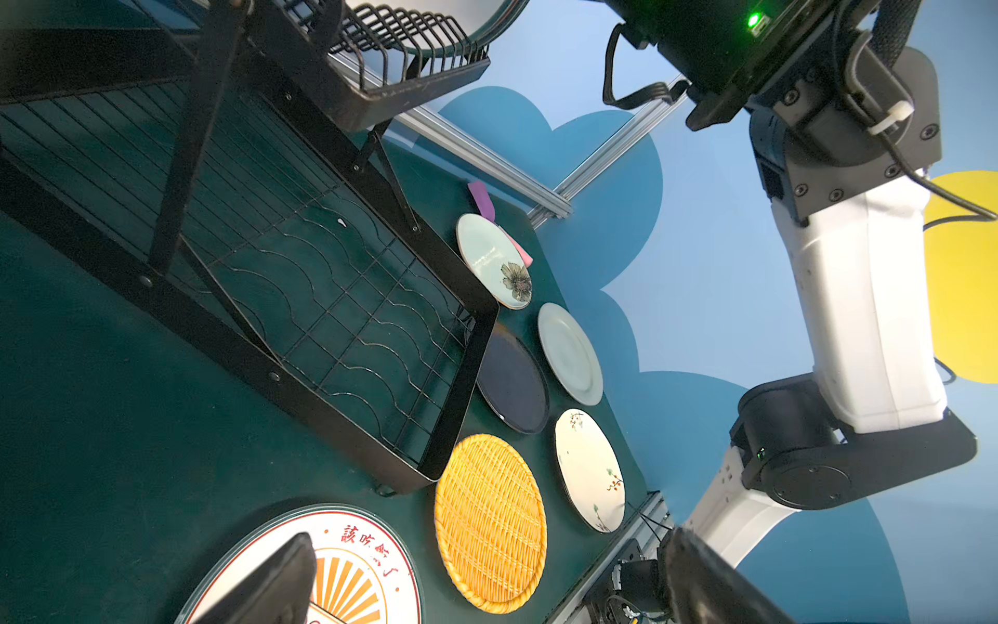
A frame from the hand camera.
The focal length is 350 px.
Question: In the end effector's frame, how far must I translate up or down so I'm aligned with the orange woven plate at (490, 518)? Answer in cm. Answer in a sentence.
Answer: The TCP, moving up or down in gripper coordinates to center on the orange woven plate at (490, 518), needs to go 27.0 centimeters down.

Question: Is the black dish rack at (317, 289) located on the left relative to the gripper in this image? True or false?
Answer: true

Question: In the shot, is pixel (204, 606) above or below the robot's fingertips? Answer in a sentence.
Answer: In the shot, pixel (204, 606) is below the robot's fingertips.

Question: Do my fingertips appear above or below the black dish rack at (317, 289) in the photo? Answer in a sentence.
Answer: The fingertips appear below the black dish rack at (317, 289) in the photo.

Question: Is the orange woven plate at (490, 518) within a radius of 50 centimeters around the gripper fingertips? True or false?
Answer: true

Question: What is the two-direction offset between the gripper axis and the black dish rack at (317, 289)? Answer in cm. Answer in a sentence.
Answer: To line the gripper up with the black dish rack at (317, 289) in its own frame, it should move 18.1 centimeters left and 3.0 centimeters down.

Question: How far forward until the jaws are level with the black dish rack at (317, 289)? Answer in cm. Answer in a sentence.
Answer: To be level with the black dish rack at (317, 289), the gripper must still advance 30.0 centimeters.

